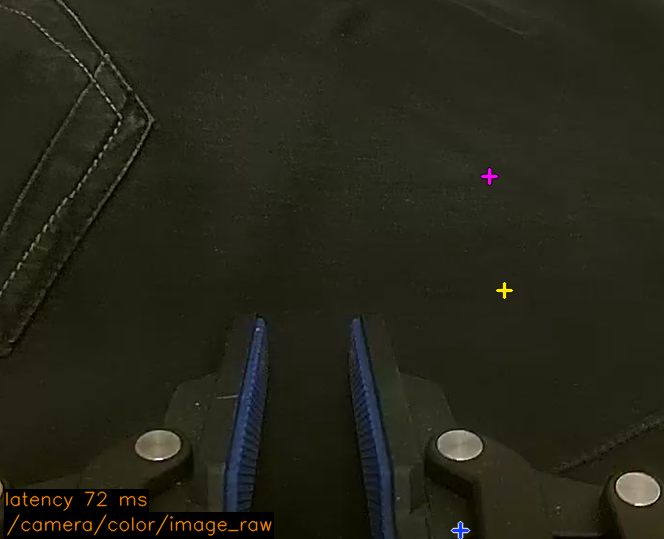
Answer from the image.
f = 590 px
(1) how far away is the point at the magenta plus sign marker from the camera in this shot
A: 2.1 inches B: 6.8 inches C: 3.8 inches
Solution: B
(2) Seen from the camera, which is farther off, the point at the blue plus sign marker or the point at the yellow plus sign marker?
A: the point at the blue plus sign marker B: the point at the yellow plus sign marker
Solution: B
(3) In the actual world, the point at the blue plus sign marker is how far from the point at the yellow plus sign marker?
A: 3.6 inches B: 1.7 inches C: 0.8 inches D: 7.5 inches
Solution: A
